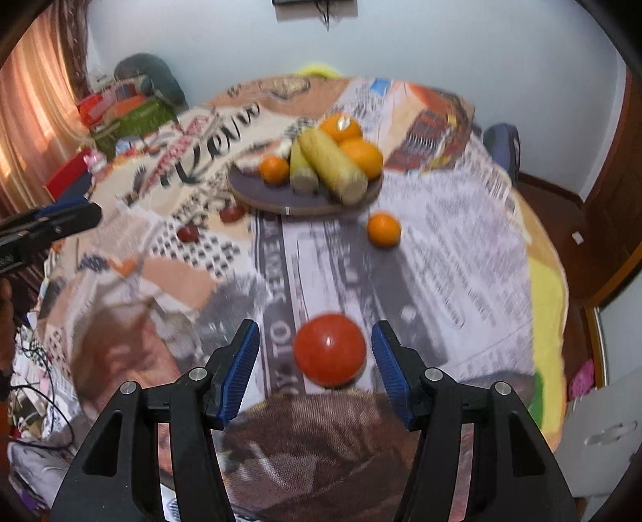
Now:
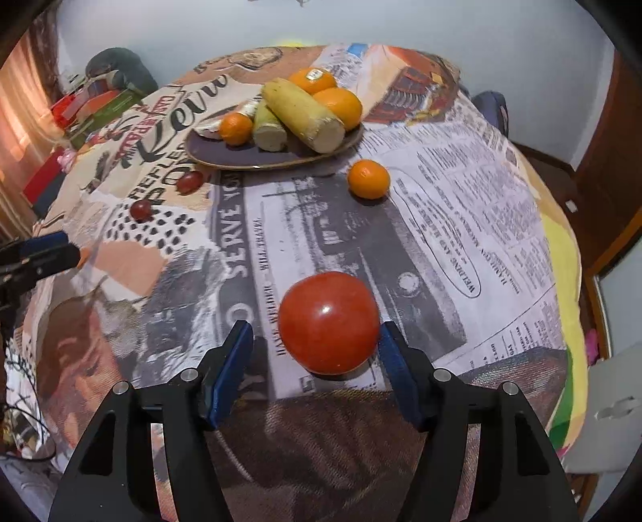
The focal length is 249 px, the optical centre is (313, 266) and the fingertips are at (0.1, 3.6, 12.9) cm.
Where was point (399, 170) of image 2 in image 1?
[409, 218]
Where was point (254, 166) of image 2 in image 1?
[290, 207]
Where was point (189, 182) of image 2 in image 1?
[233, 214]
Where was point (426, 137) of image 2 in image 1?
[435, 188]
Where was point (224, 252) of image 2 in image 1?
[267, 281]
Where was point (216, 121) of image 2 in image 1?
[254, 159]
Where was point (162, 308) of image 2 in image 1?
[214, 321]
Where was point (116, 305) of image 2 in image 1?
[170, 314]
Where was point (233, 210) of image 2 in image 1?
[274, 245]
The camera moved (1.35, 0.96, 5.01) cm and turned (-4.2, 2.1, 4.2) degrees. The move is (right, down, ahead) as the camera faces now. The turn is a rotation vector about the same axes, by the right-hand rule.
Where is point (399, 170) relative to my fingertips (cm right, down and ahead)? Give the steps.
In image 1: (409, 218)
Lens distortion: too large to triangulate
Depth ≈ 20.2 cm
Right of the camera ≈ 7.7 cm
Down from the camera ≈ -8.6 cm
From the fingertips = (right, down, depth) - fingertips = (7.7, -8.6, 20.2) - (0.1, 3.6, 12.9) = (7.6, -12.2, 7.3) cm
Between the fingers? no
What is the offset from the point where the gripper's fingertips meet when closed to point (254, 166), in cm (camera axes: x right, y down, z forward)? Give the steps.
In image 1: (290, 207)
Lens distortion: too large to triangulate
Depth ≈ 18.3 cm
Right of the camera ≈ -4.7 cm
Down from the camera ≈ -7.9 cm
From the fingertips = (right, down, depth) - fingertips = (-4.7, -7.9, 18.3) - (0.1, 3.6, 12.9) = (-4.8, -11.5, 5.4) cm
Between the fingers? no
